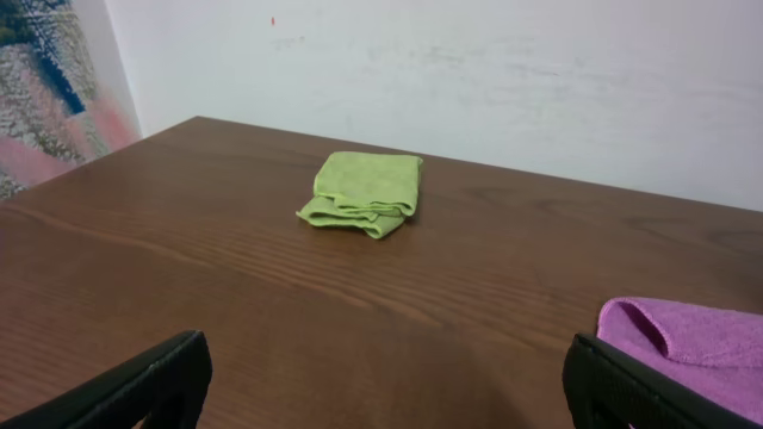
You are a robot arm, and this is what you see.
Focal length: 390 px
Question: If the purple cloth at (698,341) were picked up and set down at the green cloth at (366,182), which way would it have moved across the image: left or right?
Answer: left

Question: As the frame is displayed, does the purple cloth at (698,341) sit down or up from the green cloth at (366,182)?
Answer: down

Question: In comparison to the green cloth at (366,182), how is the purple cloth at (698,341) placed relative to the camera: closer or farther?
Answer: closer

